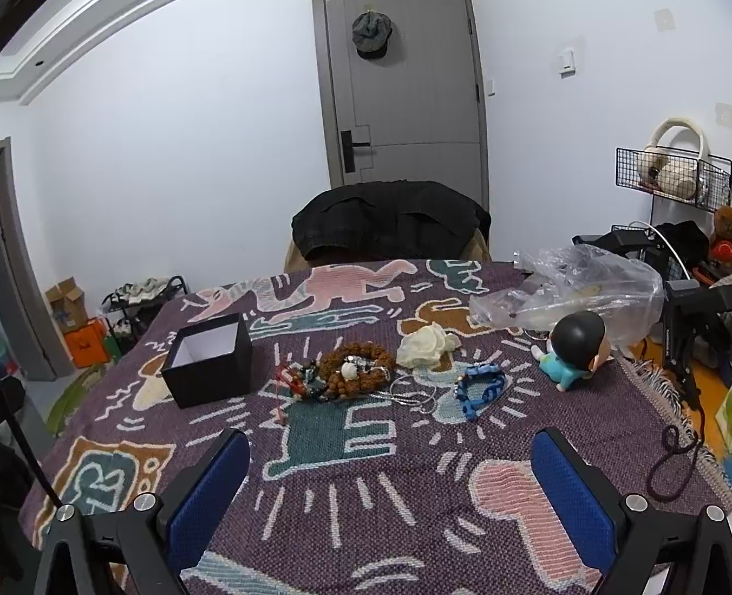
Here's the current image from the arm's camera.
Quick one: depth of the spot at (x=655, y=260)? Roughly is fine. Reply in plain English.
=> The spot at (x=655, y=260) sits 0.45 meters from the camera.
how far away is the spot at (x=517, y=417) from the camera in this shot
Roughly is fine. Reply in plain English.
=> The distance between the lens and the spot at (x=517, y=417) is 0.29 meters.
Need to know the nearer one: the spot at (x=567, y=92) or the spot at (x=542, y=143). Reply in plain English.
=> Looking at the spot at (x=567, y=92) and the spot at (x=542, y=143), what sits nearer the lens is the spot at (x=567, y=92).
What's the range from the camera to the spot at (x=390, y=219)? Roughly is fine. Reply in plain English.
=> Along the camera's viewing axis, the spot at (x=390, y=219) is 0.83 meters out.
